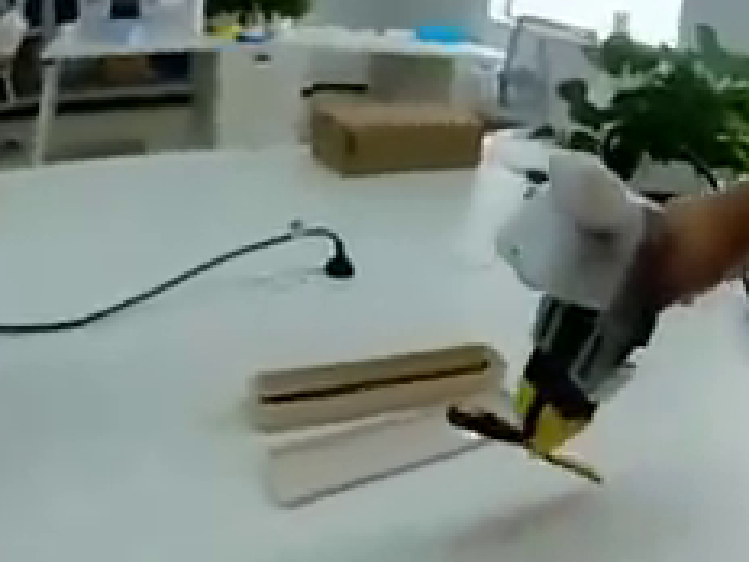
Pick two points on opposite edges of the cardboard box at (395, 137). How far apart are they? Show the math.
True size ~ 32.8 cm
Edge pixels: (311, 137), (482, 137)
Size in pixels = 482 - 311 = 171 px
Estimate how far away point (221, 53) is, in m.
2.91
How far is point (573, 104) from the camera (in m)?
1.11
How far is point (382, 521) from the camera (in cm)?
48.1
